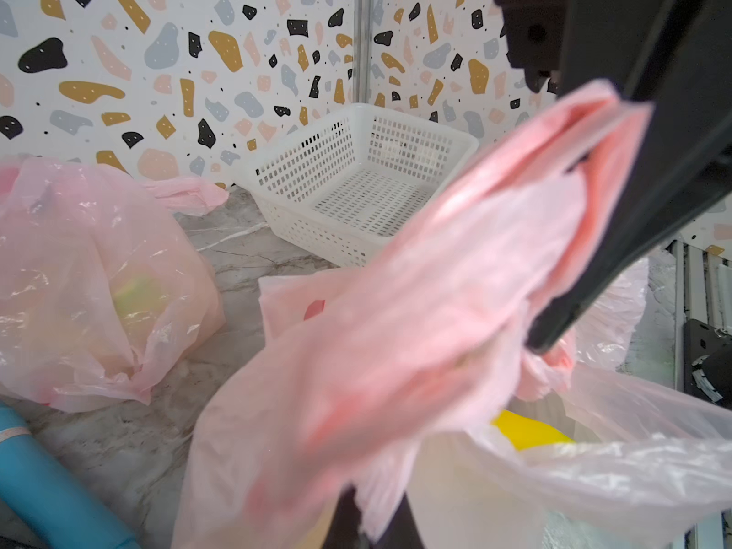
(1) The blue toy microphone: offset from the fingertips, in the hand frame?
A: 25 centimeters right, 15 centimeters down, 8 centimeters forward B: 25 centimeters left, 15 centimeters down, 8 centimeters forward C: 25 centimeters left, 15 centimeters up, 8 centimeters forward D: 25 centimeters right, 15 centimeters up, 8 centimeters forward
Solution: B
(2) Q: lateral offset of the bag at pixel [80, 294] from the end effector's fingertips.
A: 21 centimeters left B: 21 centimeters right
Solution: A
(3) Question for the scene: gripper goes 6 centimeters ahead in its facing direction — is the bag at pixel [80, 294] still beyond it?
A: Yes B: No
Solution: A
